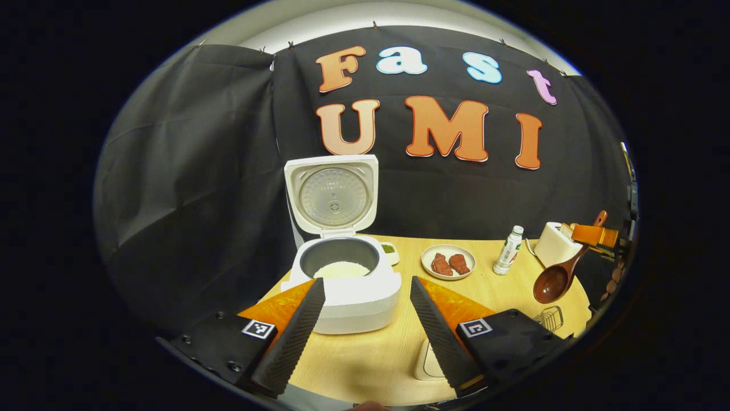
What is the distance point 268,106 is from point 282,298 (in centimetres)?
113.8

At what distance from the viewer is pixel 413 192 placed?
76.6 cm

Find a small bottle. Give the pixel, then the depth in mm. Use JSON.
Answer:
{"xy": [508, 258], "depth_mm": 426}

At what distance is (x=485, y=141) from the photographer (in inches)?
22.40

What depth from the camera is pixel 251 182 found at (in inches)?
31.10

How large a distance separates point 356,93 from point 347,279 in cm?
84.4

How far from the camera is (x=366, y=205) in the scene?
1.660 ft

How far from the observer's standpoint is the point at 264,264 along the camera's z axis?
87.6cm

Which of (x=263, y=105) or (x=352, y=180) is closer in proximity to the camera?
(x=352, y=180)

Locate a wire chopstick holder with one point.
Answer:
(550, 317)

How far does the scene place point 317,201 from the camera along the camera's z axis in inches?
19.12

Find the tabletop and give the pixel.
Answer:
[365,359]

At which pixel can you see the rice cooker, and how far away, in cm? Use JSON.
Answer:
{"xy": [344, 286], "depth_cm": 30.4}

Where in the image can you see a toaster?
(551, 244)

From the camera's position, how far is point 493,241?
66.3cm

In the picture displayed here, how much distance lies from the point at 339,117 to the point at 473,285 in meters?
0.952

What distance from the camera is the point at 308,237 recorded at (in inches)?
45.30

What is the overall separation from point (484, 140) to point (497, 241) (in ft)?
1.665

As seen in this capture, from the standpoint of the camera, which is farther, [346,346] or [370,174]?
[370,174]

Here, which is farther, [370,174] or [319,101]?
[319,101]

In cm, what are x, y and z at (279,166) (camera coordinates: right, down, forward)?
(-50.4, -28.4, 98.6)

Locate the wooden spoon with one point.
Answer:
(556,279)

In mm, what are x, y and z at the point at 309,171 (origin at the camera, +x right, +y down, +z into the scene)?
(-135, -103, 430)
